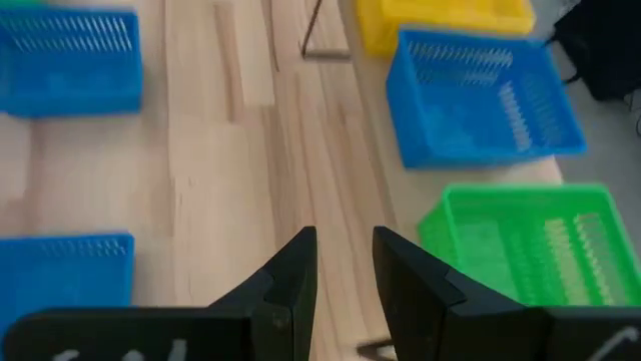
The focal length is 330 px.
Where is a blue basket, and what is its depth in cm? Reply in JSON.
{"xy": [479, 105], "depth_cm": 32.6}
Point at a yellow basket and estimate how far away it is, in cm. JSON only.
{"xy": [504, 16], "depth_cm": 30.8}
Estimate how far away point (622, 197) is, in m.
1.522
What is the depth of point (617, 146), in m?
1.634
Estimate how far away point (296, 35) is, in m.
0.492
